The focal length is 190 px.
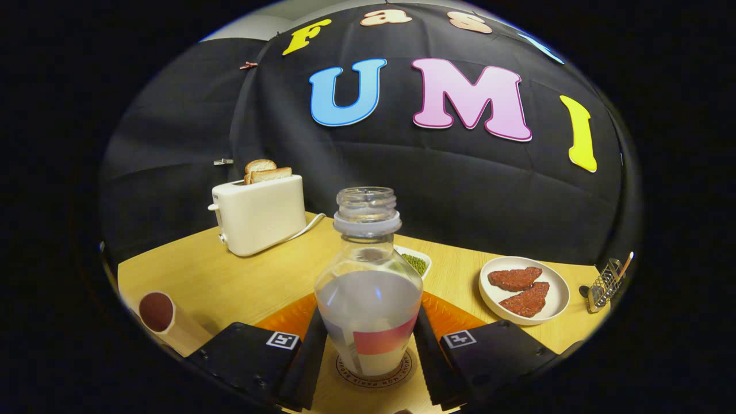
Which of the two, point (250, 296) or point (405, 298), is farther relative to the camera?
point (250, 296)

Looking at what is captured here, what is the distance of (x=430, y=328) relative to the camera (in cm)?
8.2

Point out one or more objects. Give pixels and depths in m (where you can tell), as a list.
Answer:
- pale wooden tabletop [241,282]: 0.245 m
- creased black cloth wall [460,190]: 0.455 m
- coaster [375,382]
- cream two-slot toaster [259,214]: 0.331 m
- white round plate [524,290]
- little wire rack [605,284]

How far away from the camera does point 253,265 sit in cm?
29.9

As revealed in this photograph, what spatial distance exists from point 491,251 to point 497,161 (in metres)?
0.287

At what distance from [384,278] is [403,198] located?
45.6cm

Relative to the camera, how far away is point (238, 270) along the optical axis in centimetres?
27.4

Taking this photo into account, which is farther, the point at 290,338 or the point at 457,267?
the point at 457,267

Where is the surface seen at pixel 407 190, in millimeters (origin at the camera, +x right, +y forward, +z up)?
(97, 517, 78)

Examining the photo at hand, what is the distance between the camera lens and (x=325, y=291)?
0.091 meters

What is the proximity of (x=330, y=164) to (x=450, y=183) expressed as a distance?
38.3cm

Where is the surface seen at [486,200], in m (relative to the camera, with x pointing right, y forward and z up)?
(0.301, 0.431, 0.044)

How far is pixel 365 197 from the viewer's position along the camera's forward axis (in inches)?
3.51

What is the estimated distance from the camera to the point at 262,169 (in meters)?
0.384

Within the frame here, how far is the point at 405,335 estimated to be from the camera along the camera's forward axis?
9.1 centimetres

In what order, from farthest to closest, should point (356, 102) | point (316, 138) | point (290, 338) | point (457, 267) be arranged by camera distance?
point (316, 138)
point (356, 102)
point (457, 267)
point (290, 338)

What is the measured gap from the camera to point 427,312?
101 millimetres

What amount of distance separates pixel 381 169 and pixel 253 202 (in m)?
0.357
